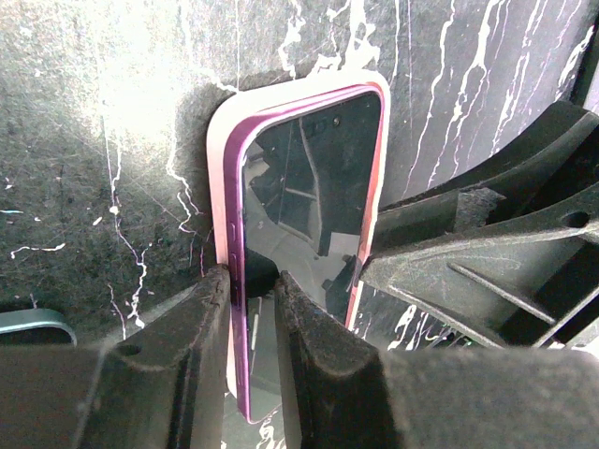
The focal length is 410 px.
is the point at (576, 244) closer than 100 mm to the camera No.
Please give distance of the pale pink phone case at pixel (217, 177) from the point at (251, 155). In mm, please. Number only. 14
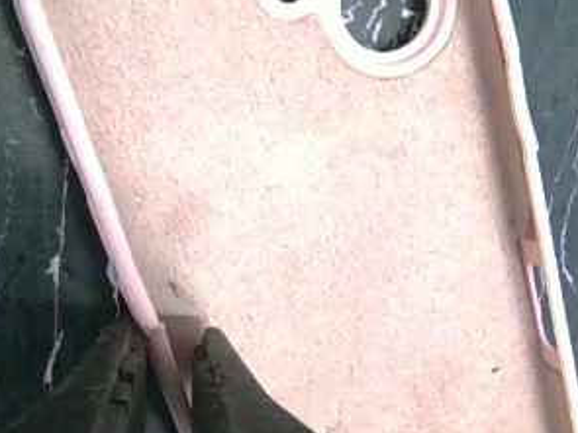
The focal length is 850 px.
is the pink phone case at pixel (324, 196) closer than 90 mm to the camera No.
Please give distance of the pink phone case at pixel (324, 196) from the point at (134, 163). In mm, please. Number only. 36
